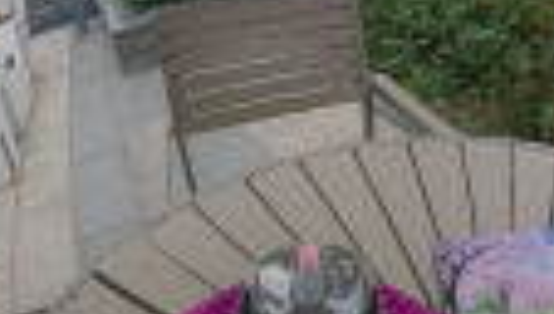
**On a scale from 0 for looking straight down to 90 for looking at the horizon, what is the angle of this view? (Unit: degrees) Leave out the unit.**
56

